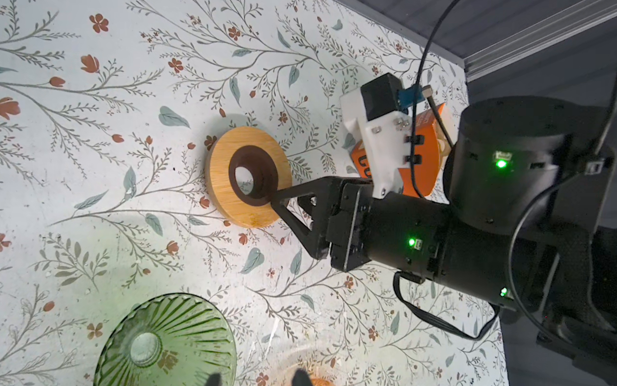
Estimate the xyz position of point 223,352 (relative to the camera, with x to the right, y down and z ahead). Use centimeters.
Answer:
(-6.4, 11.2, 23.3)

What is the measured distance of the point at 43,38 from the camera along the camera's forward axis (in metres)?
0.242

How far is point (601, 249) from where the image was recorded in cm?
22.0

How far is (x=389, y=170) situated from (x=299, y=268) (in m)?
0.163

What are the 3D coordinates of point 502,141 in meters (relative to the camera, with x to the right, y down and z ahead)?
(0.098, -0.025, 0.189)

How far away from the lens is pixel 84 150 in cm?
25.0

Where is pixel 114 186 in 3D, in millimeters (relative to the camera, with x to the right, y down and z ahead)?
(-170, -5, 262)

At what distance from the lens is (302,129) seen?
1.396 ft

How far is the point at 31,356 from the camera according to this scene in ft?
0.670

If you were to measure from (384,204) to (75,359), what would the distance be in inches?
10.50

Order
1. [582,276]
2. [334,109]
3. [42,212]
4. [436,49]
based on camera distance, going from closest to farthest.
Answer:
[582,276] < [42,212] < [334,109] < [436,49]

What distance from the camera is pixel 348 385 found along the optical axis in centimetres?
40.7

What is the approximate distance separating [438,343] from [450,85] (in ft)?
1.521

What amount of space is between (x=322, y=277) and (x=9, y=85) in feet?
1.172

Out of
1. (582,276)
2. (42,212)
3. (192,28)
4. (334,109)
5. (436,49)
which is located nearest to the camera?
(582,276)

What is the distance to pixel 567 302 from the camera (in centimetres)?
20.2

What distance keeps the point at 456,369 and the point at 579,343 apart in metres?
0.426

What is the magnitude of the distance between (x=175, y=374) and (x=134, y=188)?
15.9cm

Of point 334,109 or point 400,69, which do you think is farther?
point 400,69

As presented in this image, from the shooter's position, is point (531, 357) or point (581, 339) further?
point (531, 357)

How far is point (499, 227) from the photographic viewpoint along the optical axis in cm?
21.2

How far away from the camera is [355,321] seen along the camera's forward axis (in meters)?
0.432

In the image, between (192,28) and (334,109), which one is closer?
(192,28)
